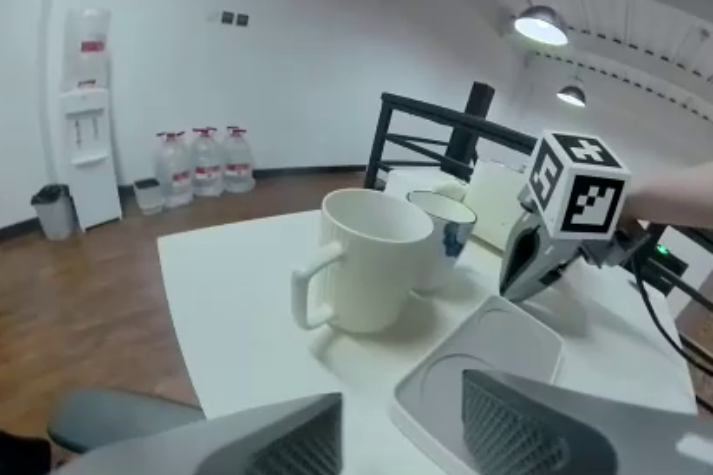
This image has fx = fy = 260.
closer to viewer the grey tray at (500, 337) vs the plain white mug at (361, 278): The plain white mug
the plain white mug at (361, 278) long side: 11.4 centimetres
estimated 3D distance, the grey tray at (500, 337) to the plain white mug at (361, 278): 14.0 centimetres
